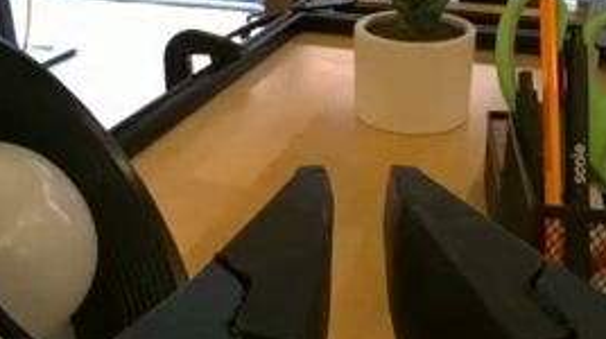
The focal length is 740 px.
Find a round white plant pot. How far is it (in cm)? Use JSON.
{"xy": [412, 75], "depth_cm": 55.8}
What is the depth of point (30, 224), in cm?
17.2
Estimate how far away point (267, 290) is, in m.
0.067
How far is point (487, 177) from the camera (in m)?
0.475
